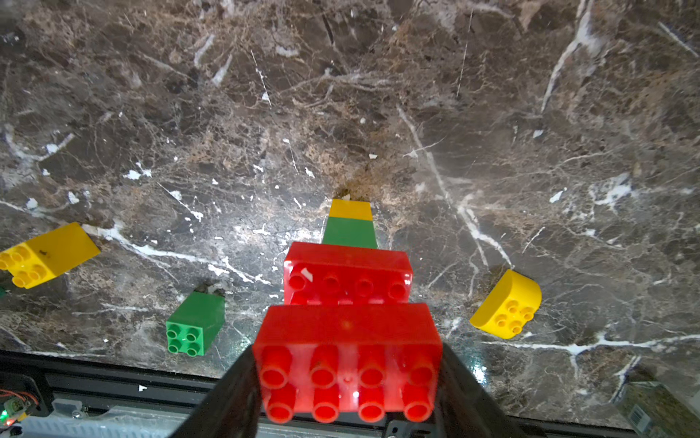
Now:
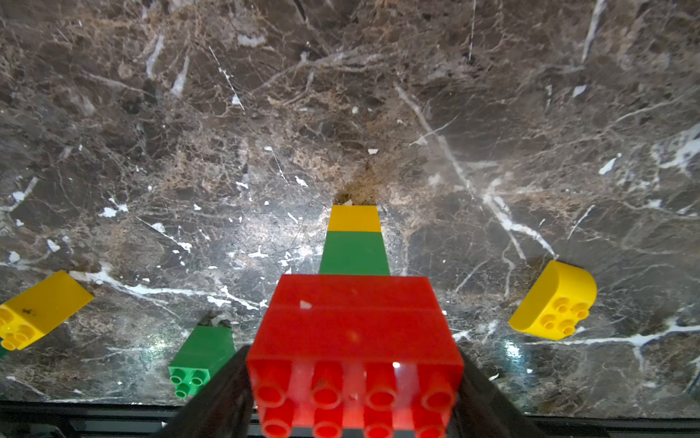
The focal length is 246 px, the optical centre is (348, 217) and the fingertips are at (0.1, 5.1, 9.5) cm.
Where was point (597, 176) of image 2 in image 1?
[548, 204]
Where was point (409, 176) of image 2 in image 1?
[400, 182]
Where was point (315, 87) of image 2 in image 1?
[333, 97]
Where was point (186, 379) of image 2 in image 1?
[181, 335]
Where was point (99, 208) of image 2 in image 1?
[125, 170]
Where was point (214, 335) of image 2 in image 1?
[208, 303]
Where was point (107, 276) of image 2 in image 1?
[117, 233]
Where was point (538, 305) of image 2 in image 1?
[494, 305]
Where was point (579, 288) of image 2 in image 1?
[527, 294]
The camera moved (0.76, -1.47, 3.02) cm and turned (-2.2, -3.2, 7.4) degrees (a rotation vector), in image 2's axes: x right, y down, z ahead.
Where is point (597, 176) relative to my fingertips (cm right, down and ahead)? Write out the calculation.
Match in image 1: (548, 204)
Lens distortion: small
Corrected for the turn = (548, 204) rotated by (2.2, 3.2, -7.4) degrees = (569, 166)
Disparity in x = 569 - 597 = -28 px
Pixels from centre = 569 - 348 = 221 px
Depth = (focal length × move right - pixels from centre × move ahead) / disparity = (246 × 0.76 - 221 × 3.02) / (-28) = (186.96 - 667.42) / (-28) = -480.46 / (-28) = 17.2 cm
Right of the camera ≈ 17.5 cm
Down from the camera ≈ -2.7 cm
Offset = (right, down, depth) - fingertips = (17.5, -2.7, 17.2) - (0.1, 5.1, 9.5) = (17.4, -7.8, 7.7) cm
Between the fingers? no
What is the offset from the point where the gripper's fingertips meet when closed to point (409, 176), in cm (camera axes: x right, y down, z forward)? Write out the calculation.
Match in image 1: (400, 182)
Lens distortion: small
Corrected for the turn = (400, 182) rotated by (2.2, 3.2, -7.4) degrees = (409, 164)
Disparity in y = 164 - 176 = -12 px
Pixels from centre = 164 - 217 = -53 px
Depth = (focal length × move down - pixels from centre × move ahead) / disparity = (246 × (-1.47) - (-53) × 3.02) / (-12) = (-361.62 - (-160.06)) / (-12) = -201.56 / (-12) = 16.8 cm
Right of the camera ≈ 4.2 cm
Down from the camera ≈ -2.6 cm
Offset = (right, down, depth) - fingertips = (4.2, -2.6, 16.8) - (0.1, 5.1, 9.5) = (4.1, -7.7, 7.3) cm
Between the fingers? no
